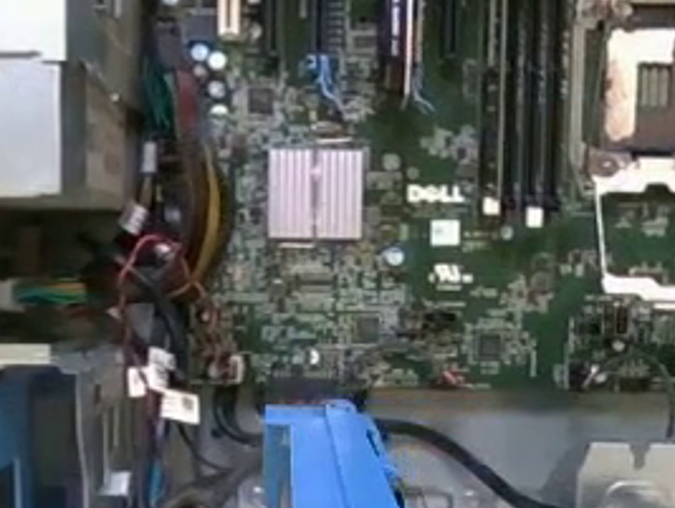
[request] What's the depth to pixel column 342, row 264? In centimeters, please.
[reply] 48.3 centimeters
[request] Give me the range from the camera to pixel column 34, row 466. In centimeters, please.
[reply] 39.4 centimeters
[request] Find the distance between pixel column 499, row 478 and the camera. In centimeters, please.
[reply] 47.9 centimeters
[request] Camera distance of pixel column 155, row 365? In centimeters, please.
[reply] 42.8 centimeters
